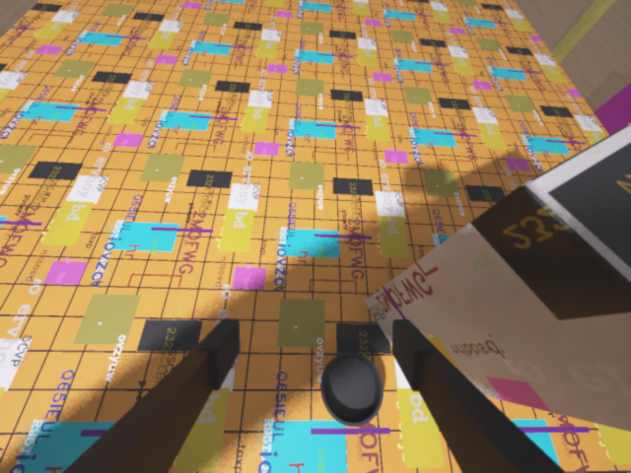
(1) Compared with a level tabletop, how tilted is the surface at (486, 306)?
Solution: Approximately 90°.
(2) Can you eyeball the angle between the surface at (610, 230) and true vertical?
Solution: Approximately 90°.
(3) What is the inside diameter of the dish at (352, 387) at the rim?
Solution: Approximately 5 centimeters.
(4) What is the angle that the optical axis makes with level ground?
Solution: Approximately 64°.
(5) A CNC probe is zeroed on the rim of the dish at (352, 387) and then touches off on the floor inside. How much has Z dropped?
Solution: Approximately 1 centimeter.
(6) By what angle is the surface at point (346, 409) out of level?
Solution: Approximately 0°.
